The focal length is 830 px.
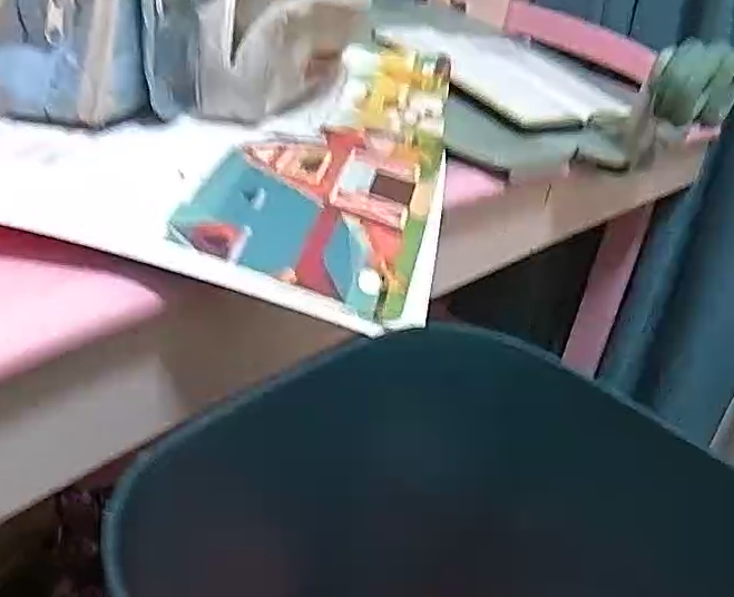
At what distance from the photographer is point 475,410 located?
1.162ft

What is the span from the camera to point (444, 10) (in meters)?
1.042

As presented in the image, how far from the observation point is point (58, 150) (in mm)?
387

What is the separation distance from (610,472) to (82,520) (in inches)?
23.00

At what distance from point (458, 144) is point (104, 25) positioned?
0.264 meters

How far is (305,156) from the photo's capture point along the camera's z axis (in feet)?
1.399

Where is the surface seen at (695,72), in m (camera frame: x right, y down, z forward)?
(0.247, -0.185, 0.597)

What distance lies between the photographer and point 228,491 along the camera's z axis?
27.4cm

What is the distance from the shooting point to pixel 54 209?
0.335 m

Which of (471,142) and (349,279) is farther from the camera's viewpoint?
(471,142)

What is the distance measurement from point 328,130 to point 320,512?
23.8cm

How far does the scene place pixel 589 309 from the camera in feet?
4.230

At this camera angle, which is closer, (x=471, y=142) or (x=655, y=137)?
(x=471, y=142)

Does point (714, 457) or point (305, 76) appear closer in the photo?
point (714, 457)

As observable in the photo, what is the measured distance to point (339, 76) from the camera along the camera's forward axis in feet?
2.027

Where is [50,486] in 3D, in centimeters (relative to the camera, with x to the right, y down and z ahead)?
(-13.9, 7.7, 34.0)

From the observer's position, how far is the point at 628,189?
846 millimetres

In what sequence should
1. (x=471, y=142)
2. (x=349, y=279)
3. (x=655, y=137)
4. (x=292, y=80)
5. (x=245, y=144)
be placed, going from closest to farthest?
(x=349, y=279), (x=245, y=144), (x=292, y=80), (x=471, y=142), (x=655, y=137)

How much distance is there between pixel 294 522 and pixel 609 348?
3.480 feet

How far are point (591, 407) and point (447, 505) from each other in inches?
3.34

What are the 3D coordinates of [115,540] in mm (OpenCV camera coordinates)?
(-66, 61, 204)

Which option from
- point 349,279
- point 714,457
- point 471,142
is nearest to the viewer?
point 714,457

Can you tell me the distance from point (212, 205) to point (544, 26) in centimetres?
97.5
